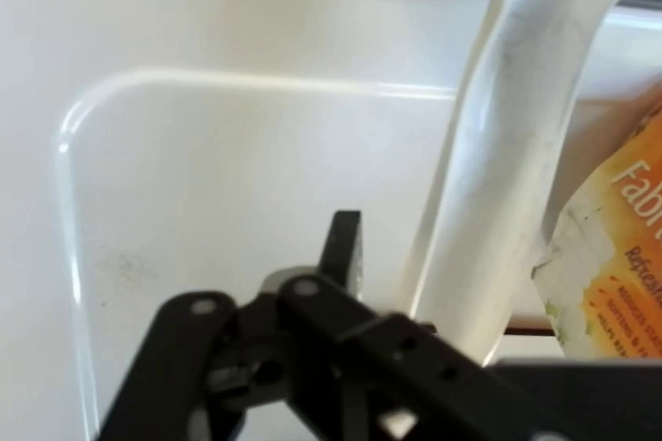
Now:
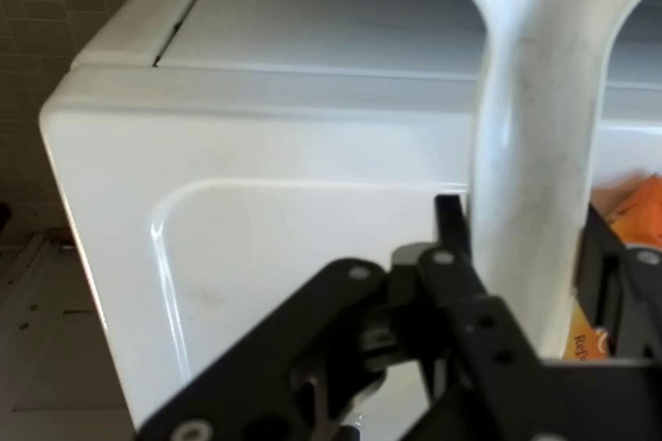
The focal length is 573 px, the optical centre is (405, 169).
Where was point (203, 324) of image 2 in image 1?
[118, 312]
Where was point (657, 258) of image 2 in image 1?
on the gripper
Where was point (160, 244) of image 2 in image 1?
[66, 176]
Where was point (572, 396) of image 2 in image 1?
on the gripper
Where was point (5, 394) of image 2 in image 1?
out of view
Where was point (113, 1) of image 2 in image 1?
hidden
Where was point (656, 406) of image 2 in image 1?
on the gripper
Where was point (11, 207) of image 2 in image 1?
out of view
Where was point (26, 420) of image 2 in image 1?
out of view
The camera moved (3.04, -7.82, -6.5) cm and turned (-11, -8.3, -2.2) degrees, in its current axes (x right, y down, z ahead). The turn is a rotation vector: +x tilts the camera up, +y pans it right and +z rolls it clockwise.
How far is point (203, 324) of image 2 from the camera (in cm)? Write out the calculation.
Match in image 1: (118, 312)
Lens distortion: small
Without the rotation = (118, 312) rotated by (11, 8.3, 2.2) degrees = (219, 186)
Parallax in y = 186 - 324 = -138 px
Pixels from centre = 186 - 169 = 17 px
Depth = (focal length * move down - pixels from centre * move ahead) / parallax = (573 * (-7.82) - 17 * (-6.5)) / (-138) = (-4480.86 - (-110.5)) / (-138) = -4370.36 / (-138) = 31.7 cm
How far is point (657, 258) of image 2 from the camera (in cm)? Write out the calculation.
Match in image 1: it moves with the camera, so can't triangulate
Estimated depth ≈ 12.7 cm
